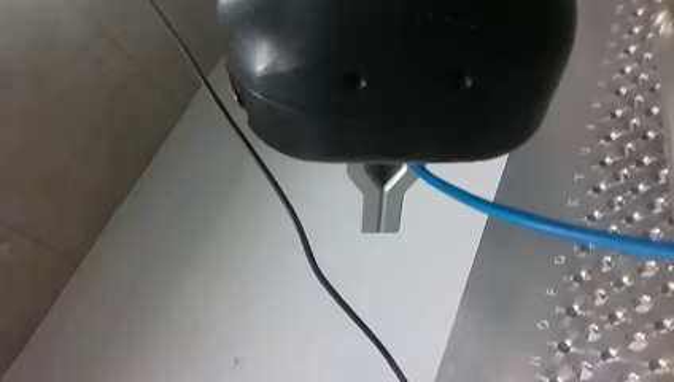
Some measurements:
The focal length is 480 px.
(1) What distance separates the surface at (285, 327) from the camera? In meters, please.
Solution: Roughly 1.274 meters
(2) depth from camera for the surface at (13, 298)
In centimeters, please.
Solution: Roughly 190.6 centimeters
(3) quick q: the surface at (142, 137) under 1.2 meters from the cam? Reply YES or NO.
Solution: NO
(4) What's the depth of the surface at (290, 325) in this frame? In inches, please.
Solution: Roughly 50.1 inches
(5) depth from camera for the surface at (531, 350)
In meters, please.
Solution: Roughly 0.253 meters
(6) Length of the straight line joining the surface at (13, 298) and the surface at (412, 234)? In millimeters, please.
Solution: Roughly 1650 millimeters
